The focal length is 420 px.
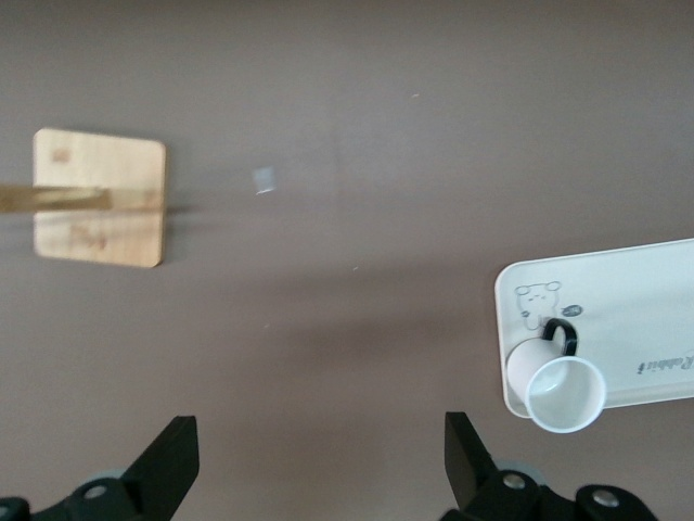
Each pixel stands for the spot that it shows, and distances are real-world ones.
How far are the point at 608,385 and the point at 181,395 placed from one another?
587 millimetres

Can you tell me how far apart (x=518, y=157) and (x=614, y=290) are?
218 millimetres

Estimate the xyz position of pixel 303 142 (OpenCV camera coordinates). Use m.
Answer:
(-0.059, -0.153, 0.526)

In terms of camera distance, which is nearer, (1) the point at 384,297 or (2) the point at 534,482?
(2) the point at 534,482

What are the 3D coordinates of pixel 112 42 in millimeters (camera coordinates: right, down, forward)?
(-291, -272, 509)

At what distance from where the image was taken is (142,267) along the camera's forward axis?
0.549 meters

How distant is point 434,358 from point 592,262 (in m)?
0.243

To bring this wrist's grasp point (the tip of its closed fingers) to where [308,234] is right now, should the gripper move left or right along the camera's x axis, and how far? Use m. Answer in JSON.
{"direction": "left", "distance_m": 0.044}

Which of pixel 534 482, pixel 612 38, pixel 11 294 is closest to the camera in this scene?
pixel 534 482

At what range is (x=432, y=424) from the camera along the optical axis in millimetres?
581

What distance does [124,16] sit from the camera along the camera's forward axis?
505 millimetres

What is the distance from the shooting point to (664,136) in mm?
524

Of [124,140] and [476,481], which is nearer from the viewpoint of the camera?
[476,481]

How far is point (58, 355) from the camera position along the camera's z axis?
0.568 meters

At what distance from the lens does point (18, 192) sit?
1.249 ft

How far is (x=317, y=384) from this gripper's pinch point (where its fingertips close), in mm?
422

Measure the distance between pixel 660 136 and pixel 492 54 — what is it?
0.778 ft

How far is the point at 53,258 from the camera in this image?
54.9 centimetres

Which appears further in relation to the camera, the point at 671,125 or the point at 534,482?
the point at 671,125

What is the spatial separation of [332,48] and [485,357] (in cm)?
44.4

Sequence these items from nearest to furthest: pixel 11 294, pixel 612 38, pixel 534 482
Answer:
pixel 534 482 < pixel 612 38 < pixel 11 294

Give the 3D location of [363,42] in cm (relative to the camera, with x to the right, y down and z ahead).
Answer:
(1.6, -27.1, 50.9)

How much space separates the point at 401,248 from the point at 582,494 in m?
0.454

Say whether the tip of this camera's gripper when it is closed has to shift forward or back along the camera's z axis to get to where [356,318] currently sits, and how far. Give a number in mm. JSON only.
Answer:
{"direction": "forward", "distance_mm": 395}

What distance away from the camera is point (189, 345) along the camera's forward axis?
1.856 feet

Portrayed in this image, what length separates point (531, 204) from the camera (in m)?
0.537

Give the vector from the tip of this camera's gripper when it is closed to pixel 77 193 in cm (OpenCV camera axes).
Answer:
(-27.0, -13.6, 26.4)
